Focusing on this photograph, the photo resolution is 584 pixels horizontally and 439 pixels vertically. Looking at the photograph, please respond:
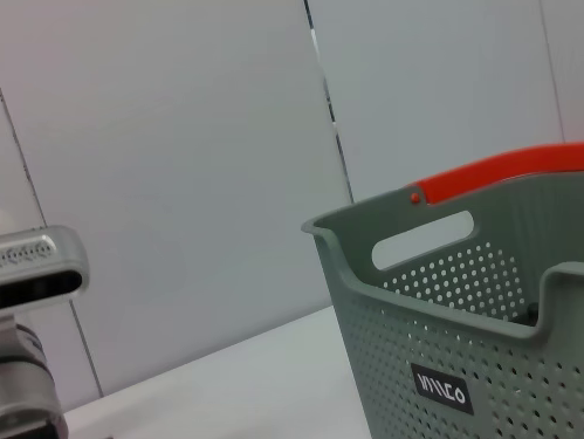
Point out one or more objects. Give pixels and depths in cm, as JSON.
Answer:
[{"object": "grey-green storage bin", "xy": [510, 354], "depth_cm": 36.1}]

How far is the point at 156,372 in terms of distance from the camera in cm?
90.6

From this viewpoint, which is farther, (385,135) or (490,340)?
(385,135)

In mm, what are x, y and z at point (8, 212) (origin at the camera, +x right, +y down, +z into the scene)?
(-325, -8, 842)

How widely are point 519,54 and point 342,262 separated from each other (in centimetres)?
31.4

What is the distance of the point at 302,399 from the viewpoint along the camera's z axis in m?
0.713

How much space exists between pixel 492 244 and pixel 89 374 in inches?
20.36

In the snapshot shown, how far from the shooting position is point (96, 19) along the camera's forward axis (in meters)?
0.852

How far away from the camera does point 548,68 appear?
64.4cm

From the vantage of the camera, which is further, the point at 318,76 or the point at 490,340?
the point at 318,76

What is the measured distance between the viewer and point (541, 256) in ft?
2.131

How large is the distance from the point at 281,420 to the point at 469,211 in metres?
0.266

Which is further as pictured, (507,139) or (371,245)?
(507,139)

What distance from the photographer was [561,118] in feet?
2.123

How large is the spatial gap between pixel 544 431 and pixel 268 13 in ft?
2.265

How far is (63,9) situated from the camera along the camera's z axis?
33.06 inches

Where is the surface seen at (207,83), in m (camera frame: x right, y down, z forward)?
(-0.106, -0.171, 0.899)

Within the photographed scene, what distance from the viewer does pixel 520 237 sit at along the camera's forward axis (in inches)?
25.67
